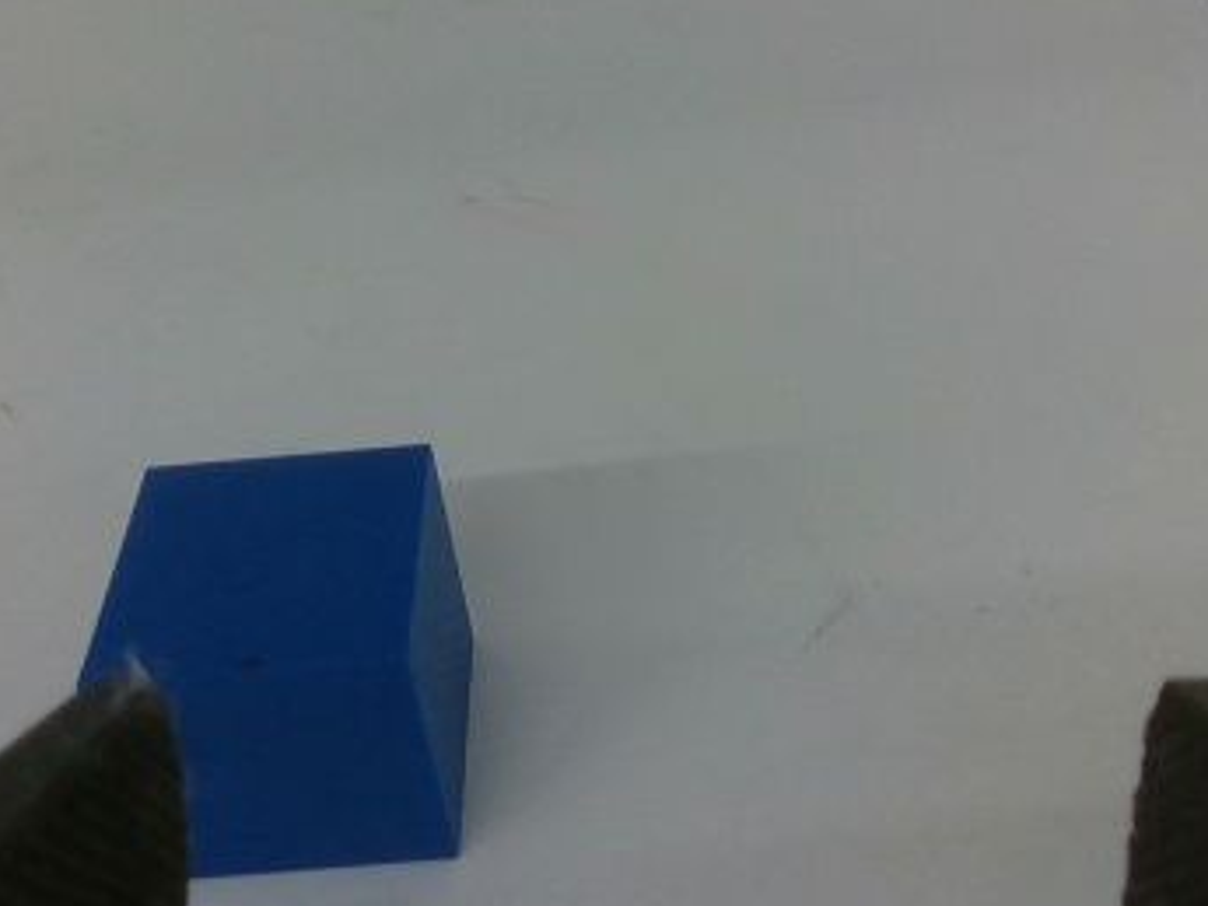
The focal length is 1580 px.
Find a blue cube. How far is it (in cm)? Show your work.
Position in the image: (285, 610)
Edges: (261, 461), (293, 869)
Span in the image = sqrt((293 - 261)**2 + (869 - 461)**2) = 409 px
Actual span ~ 7.0 cm
Depth = focal length * actual span / span in the image = 1580 * 7.0 / 409 = 27.0 cm
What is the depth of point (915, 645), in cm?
30.0
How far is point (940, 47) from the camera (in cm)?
48.5
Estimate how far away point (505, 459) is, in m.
0.354
